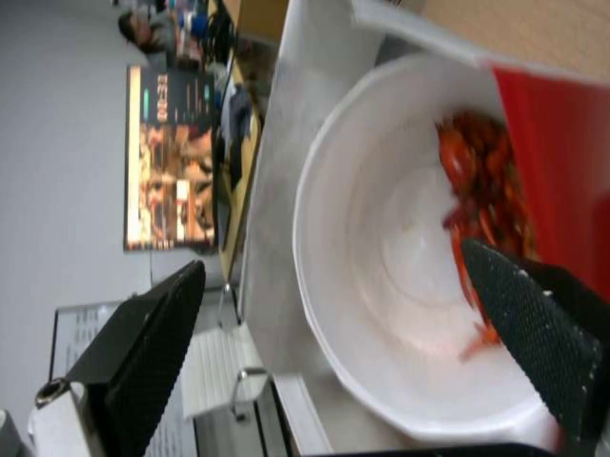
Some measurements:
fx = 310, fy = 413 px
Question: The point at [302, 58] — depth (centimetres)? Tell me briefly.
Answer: Roughly 32.8 centimetres from the viewpoint.

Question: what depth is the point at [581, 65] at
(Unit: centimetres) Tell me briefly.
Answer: 35.7 centimetres from the camera.

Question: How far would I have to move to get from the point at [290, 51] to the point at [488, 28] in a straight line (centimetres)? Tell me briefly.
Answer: 31.8 centimetres or so.

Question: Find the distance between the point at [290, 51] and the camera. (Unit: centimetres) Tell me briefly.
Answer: About 32.8 centimetres from the camera.

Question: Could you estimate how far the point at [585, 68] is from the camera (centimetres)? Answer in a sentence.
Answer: I'd say 35.3 centimetres.

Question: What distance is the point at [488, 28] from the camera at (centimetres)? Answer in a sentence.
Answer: The point at [488, 28] sits about 45.0 centimetres away.

